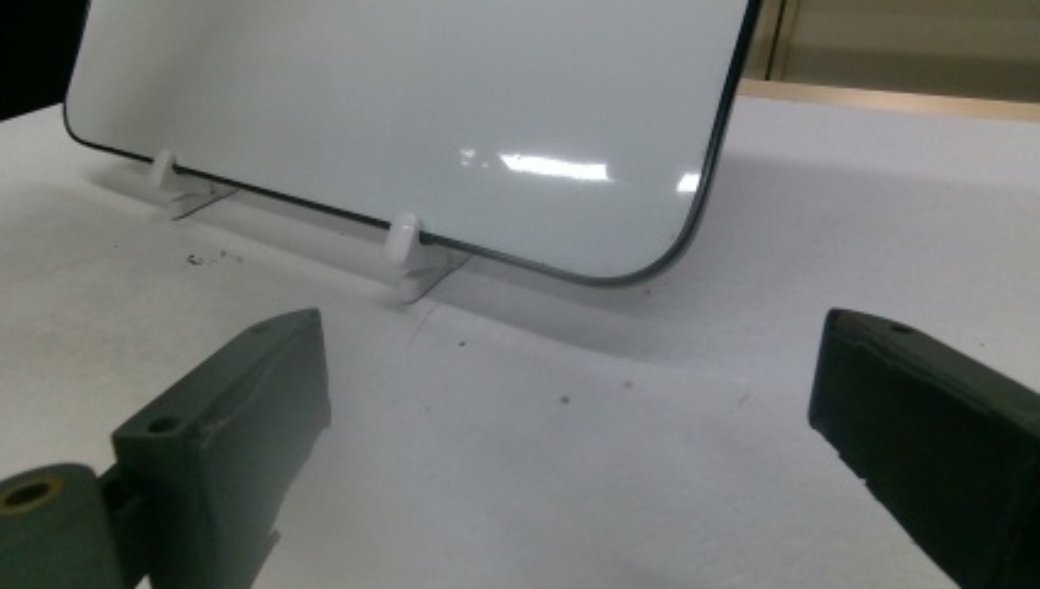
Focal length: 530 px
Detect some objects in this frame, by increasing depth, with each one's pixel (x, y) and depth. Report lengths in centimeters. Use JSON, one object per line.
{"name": "white glossy board", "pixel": [575, 138], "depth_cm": 18.1}
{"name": "white plastic stand", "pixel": [423, 266], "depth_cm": 21.3}
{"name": "white plastic stand", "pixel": [190, 195], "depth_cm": 29.0}

